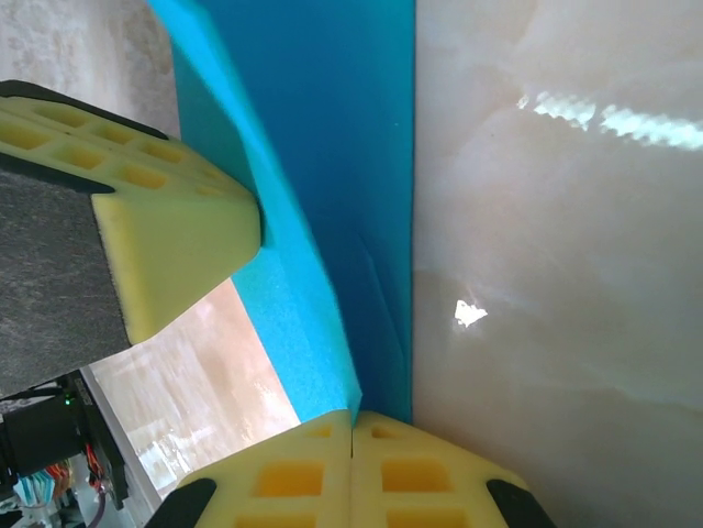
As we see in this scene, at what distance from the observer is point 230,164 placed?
0.383 feet

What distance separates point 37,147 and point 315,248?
5.6 cm

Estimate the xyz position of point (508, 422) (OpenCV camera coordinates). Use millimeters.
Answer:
(26, 25, 71)

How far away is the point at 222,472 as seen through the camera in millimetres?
66

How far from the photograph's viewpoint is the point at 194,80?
0.401 feet

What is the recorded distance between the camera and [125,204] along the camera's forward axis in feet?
0.239

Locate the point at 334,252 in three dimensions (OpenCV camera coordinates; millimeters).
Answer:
(-4, -3, 88)

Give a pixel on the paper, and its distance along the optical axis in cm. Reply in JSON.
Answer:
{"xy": [361, 165], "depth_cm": 7.9}

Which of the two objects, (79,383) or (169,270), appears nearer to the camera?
(169,270)

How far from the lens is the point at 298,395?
4.56 inches

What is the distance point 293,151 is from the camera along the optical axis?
87 mm

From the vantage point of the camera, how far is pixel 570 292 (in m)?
0.059

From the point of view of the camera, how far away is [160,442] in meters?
0.247

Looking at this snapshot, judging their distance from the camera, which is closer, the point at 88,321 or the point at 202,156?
the point at 88,321

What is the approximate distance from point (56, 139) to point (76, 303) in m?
0.037

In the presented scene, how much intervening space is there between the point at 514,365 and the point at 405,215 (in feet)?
0.100

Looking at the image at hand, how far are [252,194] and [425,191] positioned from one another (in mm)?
52

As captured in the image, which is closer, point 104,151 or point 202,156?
point 104,151
